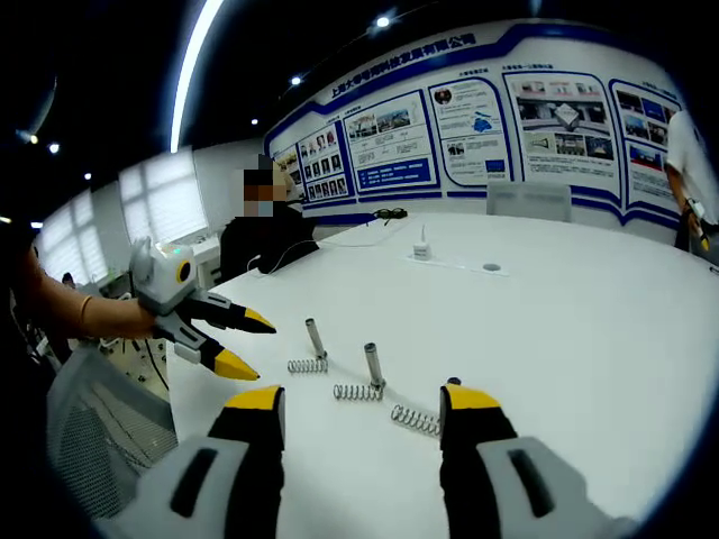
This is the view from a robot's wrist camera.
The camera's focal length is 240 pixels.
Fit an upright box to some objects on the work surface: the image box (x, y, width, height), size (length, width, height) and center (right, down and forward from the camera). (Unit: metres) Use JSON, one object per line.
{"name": "metal cylindrical pin", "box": [364, 342, 22, 48], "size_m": [0.014, 0.010, 0.056], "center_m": [0.016, 0.101, 0.224]}

